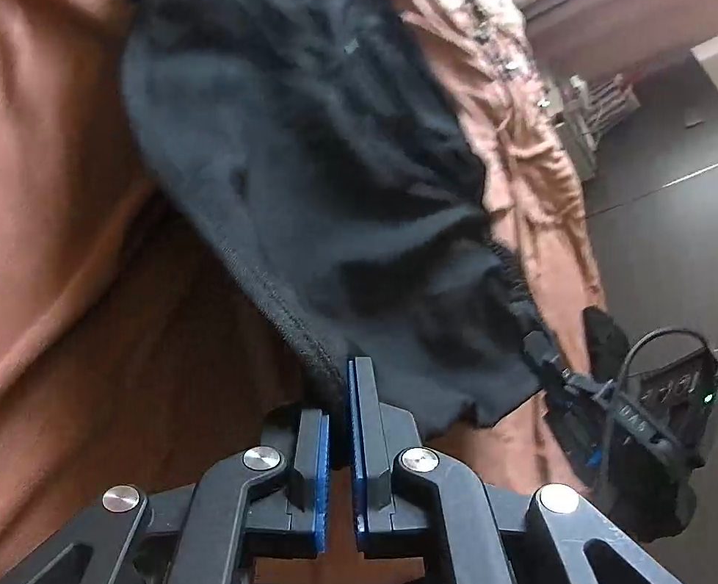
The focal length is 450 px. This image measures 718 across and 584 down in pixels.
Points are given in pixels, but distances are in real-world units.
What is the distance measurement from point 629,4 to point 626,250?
97.1 centimetres

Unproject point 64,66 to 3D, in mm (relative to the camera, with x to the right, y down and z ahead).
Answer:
(-136, -102, 158)

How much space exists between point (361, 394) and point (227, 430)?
0.337 feet

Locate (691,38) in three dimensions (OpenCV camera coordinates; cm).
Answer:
(146.4, -103.0, 132.1)

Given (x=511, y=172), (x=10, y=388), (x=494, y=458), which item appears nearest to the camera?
(x=10, y=388)

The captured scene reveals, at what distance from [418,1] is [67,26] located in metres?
0.47

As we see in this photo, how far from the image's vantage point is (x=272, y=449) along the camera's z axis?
0.08 m

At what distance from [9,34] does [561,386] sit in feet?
1.26

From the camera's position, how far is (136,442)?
14.9 centimetres

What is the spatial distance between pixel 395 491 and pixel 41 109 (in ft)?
0.64

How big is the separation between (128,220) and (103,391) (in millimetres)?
70

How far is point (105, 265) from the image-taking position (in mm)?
156

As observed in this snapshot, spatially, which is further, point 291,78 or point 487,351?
point 487,351

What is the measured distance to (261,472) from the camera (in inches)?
3.01

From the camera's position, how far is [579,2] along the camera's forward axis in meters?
1.29

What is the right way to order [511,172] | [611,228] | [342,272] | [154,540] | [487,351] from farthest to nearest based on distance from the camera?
[611,228] → [511,172] → [487,351] → [342,272] → [154,540]

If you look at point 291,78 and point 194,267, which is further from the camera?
point 291,78

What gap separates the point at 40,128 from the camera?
0.15 meters

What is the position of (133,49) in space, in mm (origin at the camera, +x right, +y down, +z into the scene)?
(-105, -111, 169)

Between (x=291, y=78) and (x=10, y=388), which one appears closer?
(x=10, y=388)

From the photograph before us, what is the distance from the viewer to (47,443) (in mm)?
122

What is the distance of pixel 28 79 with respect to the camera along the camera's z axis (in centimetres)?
14.3

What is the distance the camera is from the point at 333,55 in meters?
0.29
